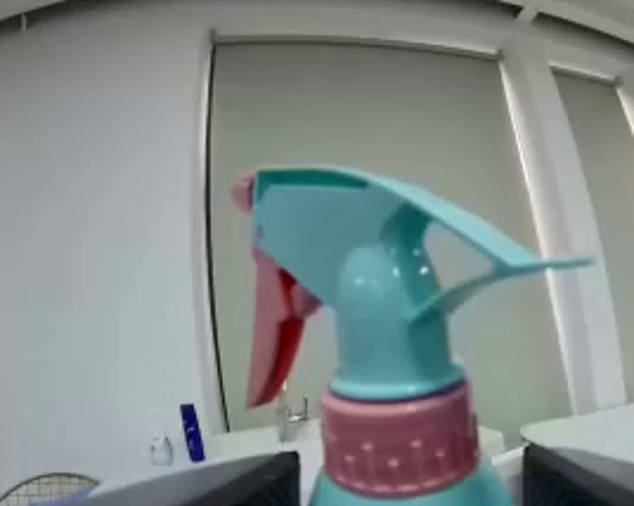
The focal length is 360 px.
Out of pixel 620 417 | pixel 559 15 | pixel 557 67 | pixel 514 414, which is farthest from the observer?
pixel 557 67

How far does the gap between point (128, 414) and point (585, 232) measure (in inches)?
78.83

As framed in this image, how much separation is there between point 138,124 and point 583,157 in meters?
2.171

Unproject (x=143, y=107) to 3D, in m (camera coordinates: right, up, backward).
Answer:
(-0.711, 0.581, -1.391)

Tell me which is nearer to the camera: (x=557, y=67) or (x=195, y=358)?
(x=195, y=358)

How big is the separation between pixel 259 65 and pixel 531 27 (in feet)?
5.013

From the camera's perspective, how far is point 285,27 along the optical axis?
1.645 metres

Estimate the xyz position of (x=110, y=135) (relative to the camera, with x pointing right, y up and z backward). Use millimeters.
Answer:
(-824, 460, -1356)

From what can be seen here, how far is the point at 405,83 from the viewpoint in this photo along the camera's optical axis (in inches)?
66.16

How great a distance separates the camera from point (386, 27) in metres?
1.642

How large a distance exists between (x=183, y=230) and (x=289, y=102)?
30.53 inches

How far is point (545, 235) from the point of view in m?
1.490

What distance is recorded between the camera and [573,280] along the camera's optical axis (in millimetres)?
1330

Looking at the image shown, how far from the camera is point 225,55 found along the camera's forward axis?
1675 millimetres

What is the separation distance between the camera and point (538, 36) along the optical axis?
1631 millimetres

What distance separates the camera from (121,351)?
115.5 centimetres

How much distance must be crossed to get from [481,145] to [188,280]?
1.443 meters

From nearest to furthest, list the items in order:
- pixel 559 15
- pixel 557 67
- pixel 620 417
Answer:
pixel 620 417, pixel 559 15, pixel 557 67

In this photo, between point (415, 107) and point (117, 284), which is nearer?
point (117, 284)

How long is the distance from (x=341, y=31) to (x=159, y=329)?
62.14 inches

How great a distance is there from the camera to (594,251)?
1.342m

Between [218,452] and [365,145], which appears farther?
[365,145]

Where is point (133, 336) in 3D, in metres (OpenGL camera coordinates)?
(-0.625, -0.270, -1.169)
